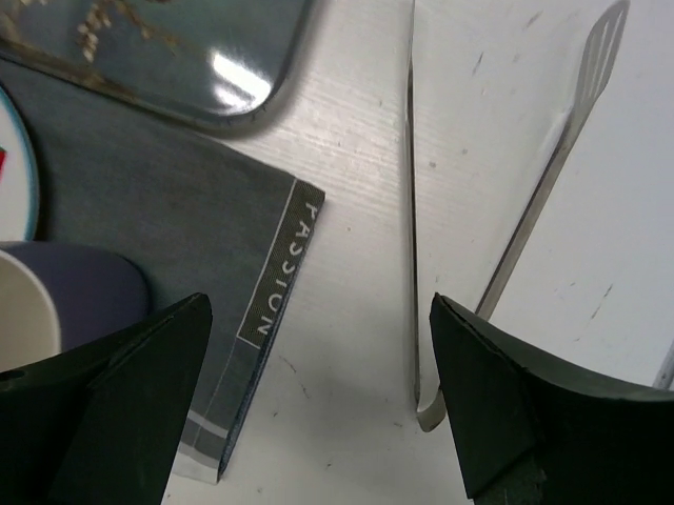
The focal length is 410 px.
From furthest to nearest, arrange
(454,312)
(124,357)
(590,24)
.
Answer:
(590,24) > (454,312) > (124,357)

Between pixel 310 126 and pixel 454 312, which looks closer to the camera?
pixel 454 312

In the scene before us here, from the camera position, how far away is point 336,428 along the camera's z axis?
27.8 centimetres

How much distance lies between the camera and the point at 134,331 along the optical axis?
10.4 cm

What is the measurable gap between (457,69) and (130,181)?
21.9 cm

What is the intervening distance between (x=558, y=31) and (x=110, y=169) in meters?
0.296

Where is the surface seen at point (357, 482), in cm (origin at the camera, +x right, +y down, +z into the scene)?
(1.4, 15.3, 28.1)

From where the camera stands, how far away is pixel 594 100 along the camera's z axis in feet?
0.846

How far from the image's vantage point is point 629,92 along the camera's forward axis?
10.12 inches

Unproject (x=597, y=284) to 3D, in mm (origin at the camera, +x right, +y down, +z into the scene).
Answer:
(170, 17, 266)

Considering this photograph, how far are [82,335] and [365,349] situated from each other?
163 millimetres

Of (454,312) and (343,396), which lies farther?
(343,396)

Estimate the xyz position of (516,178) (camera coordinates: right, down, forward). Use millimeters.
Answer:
(115, -52, 263)

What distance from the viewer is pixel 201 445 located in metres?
0.263

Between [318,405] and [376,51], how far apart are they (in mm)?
234

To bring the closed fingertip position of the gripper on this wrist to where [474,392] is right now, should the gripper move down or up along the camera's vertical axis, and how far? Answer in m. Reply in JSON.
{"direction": "down", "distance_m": 0.017}

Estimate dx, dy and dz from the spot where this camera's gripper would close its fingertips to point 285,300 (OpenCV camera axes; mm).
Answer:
(-27, 10, 116)

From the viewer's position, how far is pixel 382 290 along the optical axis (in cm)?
27.0

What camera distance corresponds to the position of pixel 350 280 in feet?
0.886

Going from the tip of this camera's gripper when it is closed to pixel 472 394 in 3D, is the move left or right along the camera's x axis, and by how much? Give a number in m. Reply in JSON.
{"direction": "right", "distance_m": 0.041}

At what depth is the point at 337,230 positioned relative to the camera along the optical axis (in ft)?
0.879

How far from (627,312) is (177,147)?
1.008 feet

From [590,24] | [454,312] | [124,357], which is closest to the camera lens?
[124,357]

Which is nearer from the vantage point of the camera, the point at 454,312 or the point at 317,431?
the point at 454,312

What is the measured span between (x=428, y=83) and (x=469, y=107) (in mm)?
30

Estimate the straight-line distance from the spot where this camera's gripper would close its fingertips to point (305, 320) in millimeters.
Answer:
127

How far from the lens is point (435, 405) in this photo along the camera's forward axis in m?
0.270
